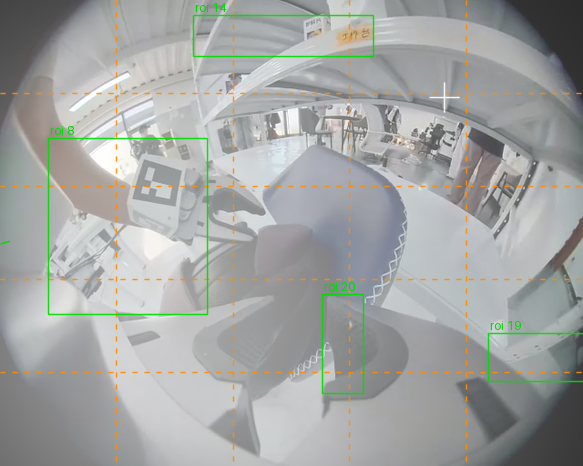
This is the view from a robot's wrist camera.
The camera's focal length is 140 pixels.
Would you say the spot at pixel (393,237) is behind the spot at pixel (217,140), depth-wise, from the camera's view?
no
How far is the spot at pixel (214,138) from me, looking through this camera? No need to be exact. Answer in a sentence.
It's 296 cm away.
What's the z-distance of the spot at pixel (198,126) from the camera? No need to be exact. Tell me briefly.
Roughly 255 cm from the viewpoint.
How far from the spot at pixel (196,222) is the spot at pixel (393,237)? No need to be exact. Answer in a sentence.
I'd say 23 cm.
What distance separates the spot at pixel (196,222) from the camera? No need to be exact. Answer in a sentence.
Its depth is about 16 cm.
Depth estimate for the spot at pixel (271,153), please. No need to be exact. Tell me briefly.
Somewhere near 106 cm.
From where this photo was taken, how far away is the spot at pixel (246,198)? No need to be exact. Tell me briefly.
Approximately 22 cm.
